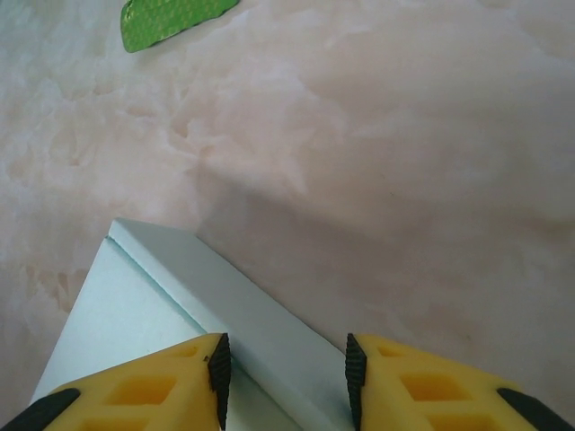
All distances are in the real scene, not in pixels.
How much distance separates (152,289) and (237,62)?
0.349 ft

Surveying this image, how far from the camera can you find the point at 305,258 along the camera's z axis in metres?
0.132

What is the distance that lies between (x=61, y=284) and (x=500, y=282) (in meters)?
0.219

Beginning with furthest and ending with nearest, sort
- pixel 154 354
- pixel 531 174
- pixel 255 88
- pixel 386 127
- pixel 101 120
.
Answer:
pixel 101 120 → pixel 255 88 → pixel 386 127 → pixel 531 174 → pixel 154 354

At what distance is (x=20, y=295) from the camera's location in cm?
22.3

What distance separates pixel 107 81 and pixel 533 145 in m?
0.212

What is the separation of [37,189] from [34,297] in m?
0.069

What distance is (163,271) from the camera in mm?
111

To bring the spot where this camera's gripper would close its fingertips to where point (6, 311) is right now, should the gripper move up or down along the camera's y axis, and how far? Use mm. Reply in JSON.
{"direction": "down", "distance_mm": 25}

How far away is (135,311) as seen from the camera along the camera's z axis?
0.112 m

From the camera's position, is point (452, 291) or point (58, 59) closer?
point (452, 291)

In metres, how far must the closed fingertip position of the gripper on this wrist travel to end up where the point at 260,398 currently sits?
0.013

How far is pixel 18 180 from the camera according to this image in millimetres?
240

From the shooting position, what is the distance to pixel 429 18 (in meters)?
0.120

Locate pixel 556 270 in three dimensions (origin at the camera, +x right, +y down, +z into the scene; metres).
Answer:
(0.074, 0.014, 0.096)

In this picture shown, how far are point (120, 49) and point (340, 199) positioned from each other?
16.3 centimetres

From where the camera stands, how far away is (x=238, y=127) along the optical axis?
0.154 metres

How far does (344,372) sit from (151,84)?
16.7 centimetres

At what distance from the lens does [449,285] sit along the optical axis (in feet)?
0.356

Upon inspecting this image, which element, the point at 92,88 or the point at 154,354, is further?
the point at 92,88

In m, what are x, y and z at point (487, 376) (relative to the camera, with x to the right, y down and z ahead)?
(0.038, 0.030, 0.067)

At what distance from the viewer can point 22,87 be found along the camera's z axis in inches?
9.89

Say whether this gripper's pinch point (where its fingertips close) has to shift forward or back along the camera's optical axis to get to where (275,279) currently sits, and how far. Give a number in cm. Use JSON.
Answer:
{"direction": "forward", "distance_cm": 4.4}

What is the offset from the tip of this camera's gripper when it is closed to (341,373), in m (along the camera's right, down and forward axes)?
(0.016, 0.011, 0.013)

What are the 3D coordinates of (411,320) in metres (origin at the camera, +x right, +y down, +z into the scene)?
(0.040, 0.032, 0.113)

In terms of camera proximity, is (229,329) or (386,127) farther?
(386,127)

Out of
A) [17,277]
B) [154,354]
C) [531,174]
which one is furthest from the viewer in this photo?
[17,277]
